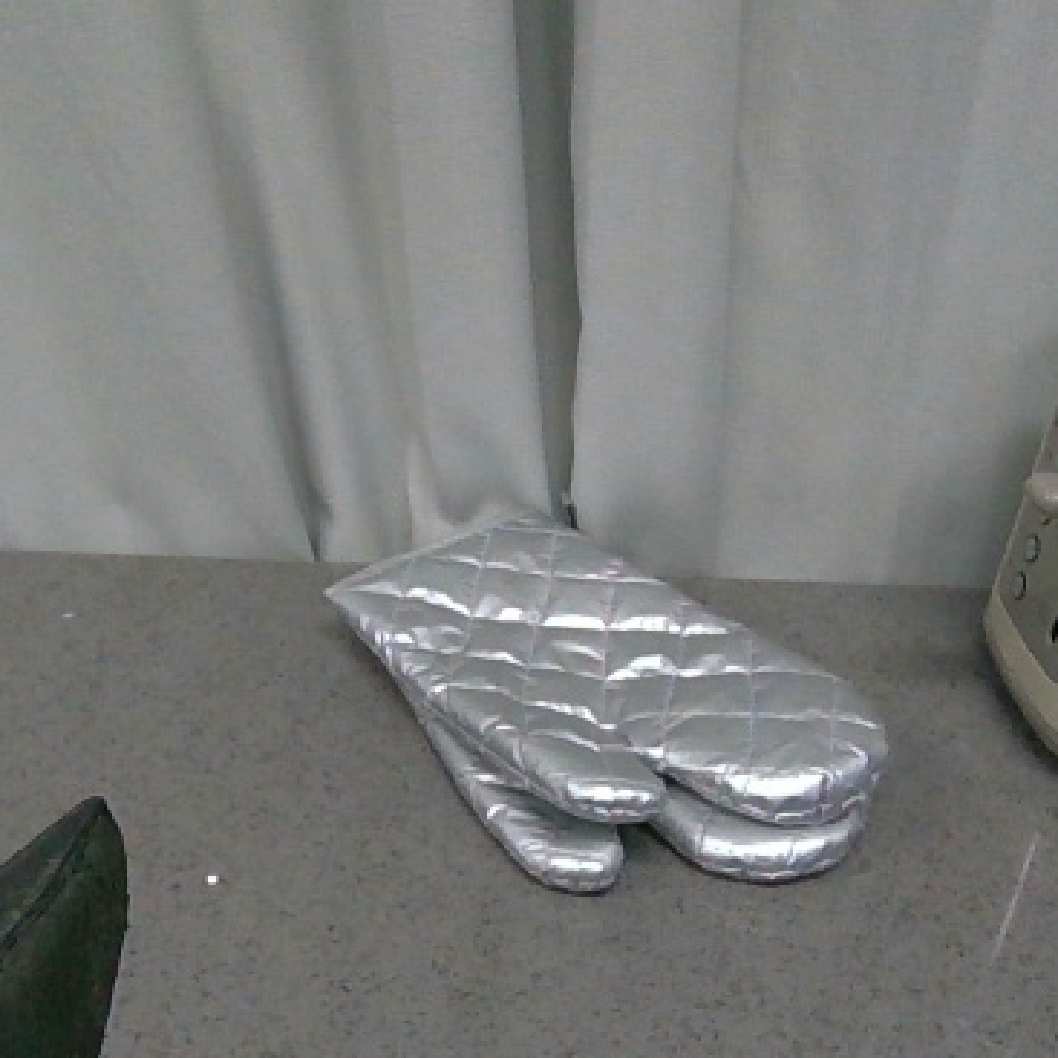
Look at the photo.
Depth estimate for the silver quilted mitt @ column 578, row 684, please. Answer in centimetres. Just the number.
53.5
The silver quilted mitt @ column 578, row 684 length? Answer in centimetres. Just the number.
27.5
